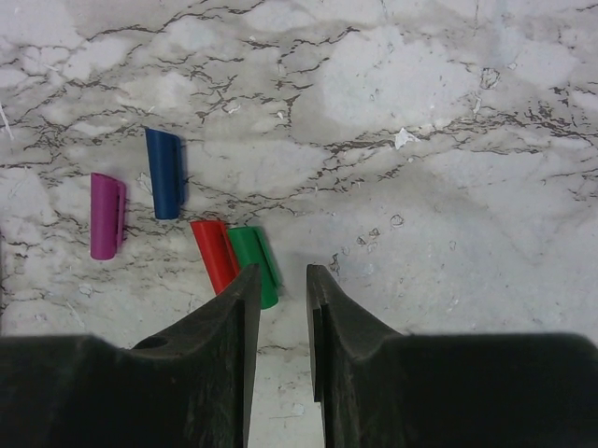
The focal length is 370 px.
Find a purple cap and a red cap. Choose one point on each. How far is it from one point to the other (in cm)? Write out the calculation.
Purple cap: pixel (105, 216), depth ≈ 17.4 cm
Red cap: pixel (214, 257), depth ≈ 17.2 cm
Gap in the image plane ≈ 5.6 cm
Depth gap = 17.4 - 17.2 = 0.2 cm
Distance = √(gap in the image plane² + depth gap²) = √(5.6² + 0.2²) = 5.6 cm
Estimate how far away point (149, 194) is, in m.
0.18
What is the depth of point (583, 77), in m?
0.15
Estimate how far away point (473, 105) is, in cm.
15.9
